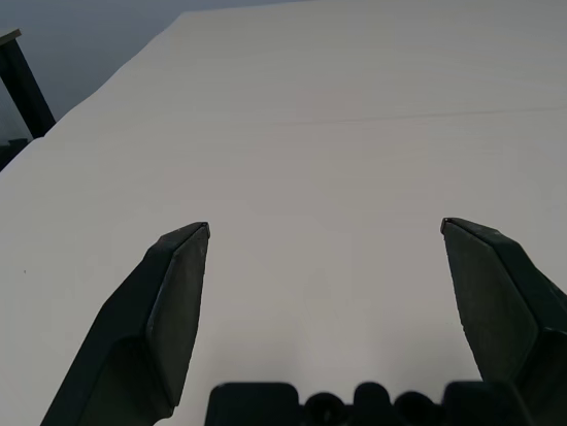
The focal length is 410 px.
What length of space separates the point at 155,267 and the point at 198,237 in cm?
2.4

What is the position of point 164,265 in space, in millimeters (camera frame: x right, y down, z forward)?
(-29, 13, 100)

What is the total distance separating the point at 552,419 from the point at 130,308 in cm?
8.6

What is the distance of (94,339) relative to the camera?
0.260 ft

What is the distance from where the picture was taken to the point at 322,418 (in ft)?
0.208

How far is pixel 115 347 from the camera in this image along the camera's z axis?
0.079m

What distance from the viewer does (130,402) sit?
0.083 meters

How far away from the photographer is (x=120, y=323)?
0.084 meters

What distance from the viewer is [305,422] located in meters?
0.060

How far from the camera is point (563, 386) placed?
0.240 feet

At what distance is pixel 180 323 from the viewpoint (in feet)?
0.334

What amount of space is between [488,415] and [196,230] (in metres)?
0.089

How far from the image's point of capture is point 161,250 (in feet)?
0.346

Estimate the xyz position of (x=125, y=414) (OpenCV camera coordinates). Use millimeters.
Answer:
(-32, 40, 81)

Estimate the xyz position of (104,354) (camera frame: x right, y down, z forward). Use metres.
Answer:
(-0.033, 0.026, 0.077)
